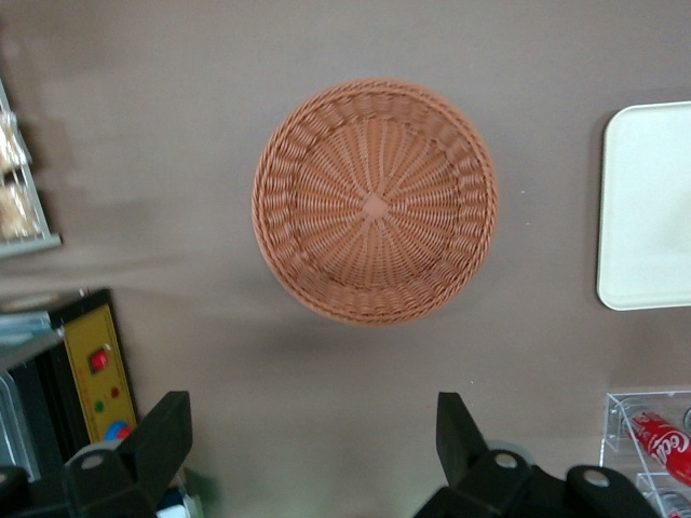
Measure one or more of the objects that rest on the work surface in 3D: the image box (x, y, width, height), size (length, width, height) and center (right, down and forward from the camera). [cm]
- round wicker basket: [253, 79, 245, 246], [28.2, 27.8, 5.7], [3.8, -6.6, 52.5] cm

